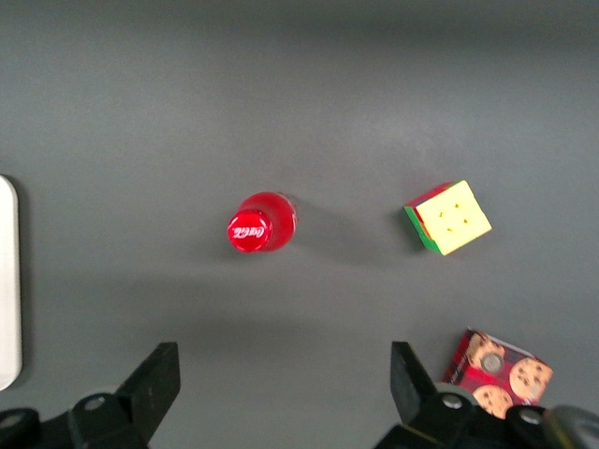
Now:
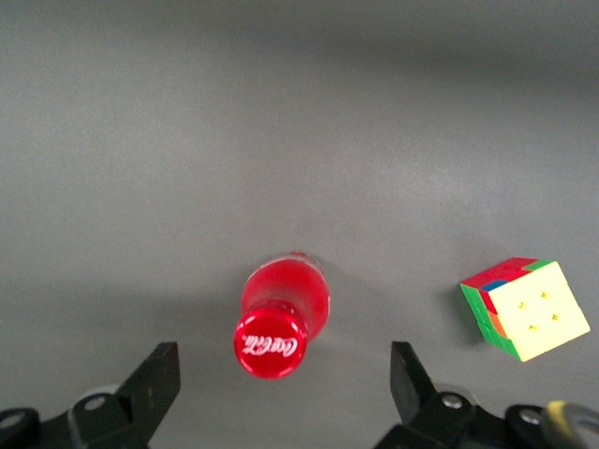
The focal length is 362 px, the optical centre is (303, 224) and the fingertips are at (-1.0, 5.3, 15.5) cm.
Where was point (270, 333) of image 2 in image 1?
[248, 225]
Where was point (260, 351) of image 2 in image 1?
[243, 235]
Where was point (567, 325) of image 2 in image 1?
[475, 226]
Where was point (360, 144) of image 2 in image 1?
[319, 104]
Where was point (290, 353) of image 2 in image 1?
[260, 235]
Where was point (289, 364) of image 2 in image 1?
[260, 242]
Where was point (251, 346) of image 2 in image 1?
[237, 233]
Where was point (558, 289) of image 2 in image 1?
[467, 201]
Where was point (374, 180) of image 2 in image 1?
[332, 131]
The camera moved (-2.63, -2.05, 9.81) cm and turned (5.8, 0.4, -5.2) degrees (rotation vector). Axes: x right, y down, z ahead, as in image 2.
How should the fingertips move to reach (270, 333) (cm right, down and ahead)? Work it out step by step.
Same point in image 1: (248, 225)
Lens distortion: small
With the camera's turn undone = (248, 225) rotated by (-5.8, -0.4, 5.2) degrees = (244, 257)
Disparity in y = 257 - 333 = -76 px
Pixels from centre = 257 - 224 = 33 px
Depth = (focal length * move down - pixels from centre * move ahead) / disparity = (362 * (-2.05) - 33 * 9.81) / (-76) = (-742.1 - 323.73) / (-76) = -1065.83 / (-76) = 14.0 cm
Right of the camera = (x - centre x) * depth / focal length = (270 - 303) * 14.0 / 362 = -1.3 cm
Down from the camera = (y - centre y) * depth / focal length = (333 - 224) * 14.0 / 362 = 4.2 cm
From the fingertips = (right, down, depth) - fingertips = (-1.3, 4.2, 14.0) - (-1.0, 5.3, 15.5) = (-0.3, -1.1, -1.5) cm
Between the fingers? maybe
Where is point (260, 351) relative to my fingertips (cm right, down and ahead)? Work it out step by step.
Same point in image 1: (243, 235)
Lens distortion: small
With the camera's turn undone = (243, 235) rotated by (-5.8, -0.4, 5.2) degrees = (238, 266)
Disparity in y = 266 - 351 = -85 px
Pixels from centre = 266 - 224 = 42 px
Depth = (focal length * move down - pixels from centre * move ahead) / disparity = (362 * (-2.05) - 42 * 9.81) / (-85) = (-742.1 - 412.02) / (-85) = -1154.12 / (-85) = 13.6 cm
Right of the camera = (x - centre x) * depth / focal length = (260 - 303) * 13.6 / 362 = -1.6 cm
Down from the camera = (y - centre y) * depth / focal length = (351 - 224) * 13.6 / 362 = 4.8 cm
From the fingertips = (right, down, depth) - fingertips = (-1.6, 4.8, 13.6) - (-1.0, 5.3, 15.5) = (-0.6, -0.5, -1.9) cm
Between the fingers? yes
